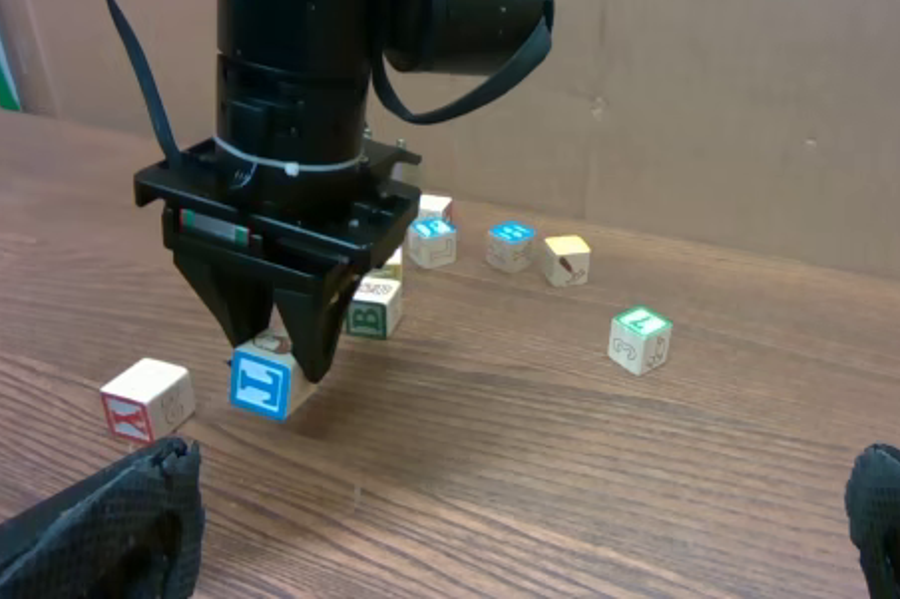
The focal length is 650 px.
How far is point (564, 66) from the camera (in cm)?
60.7
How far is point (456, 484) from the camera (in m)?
0.33
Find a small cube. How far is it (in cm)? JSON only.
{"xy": [150, 400], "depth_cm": 33.1}
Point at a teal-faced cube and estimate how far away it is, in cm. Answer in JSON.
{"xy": [375, 311], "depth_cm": 43.4}
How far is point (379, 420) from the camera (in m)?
0.37
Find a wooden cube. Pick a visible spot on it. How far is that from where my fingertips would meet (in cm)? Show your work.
Where the fingertips would meet: at (538, 475), depth ≈ 9.5 cm
Wooden cube: at (508, 253), depth ≈ 53.5 cm
Forward = object depth - fingertip depth = 53.5 - 9.5 = 44.0 cm
Right of the fingertips ≈ -2.5 cm
Down from the fingertips ≈ -2.2 cm
Distance = √(forward² + right² + down²) = √(44.0² + (-2.5)² + (-2.2)²) = 44.1 cm
